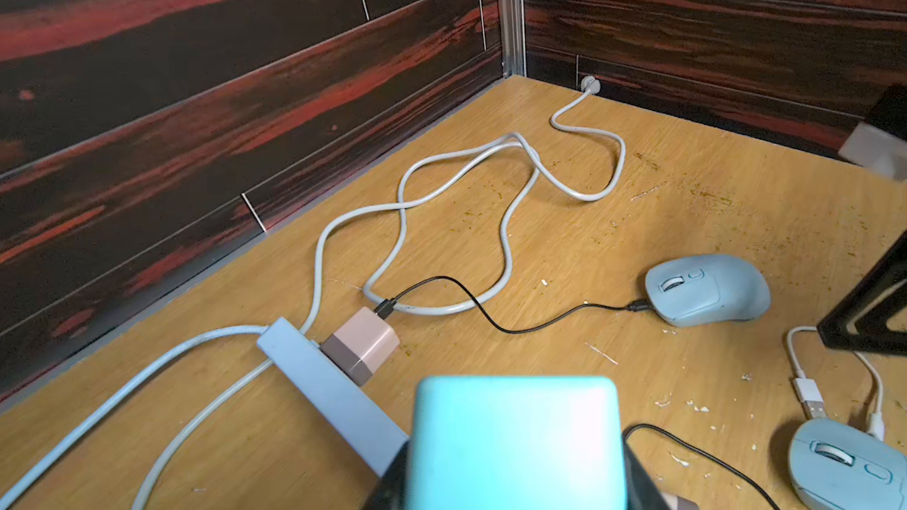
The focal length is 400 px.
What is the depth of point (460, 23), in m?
0.628
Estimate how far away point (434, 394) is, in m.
0.074
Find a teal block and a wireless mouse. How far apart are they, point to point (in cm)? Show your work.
Teal block: pixel (514, 480), depth: about 6.7 cm
Wireless mouse: pixel (706, 290), depth: about 33.5 cm
Gap across the image: about 16.6 cm
Depth gap = 33.5 - 6.7 = 26.8 cm
Straight-line distance = sqrt(gap across the image^2 + depth gap^2) = sqrt(16.6^2 + 26.8^2) = 31.5 cm
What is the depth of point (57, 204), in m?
0.337
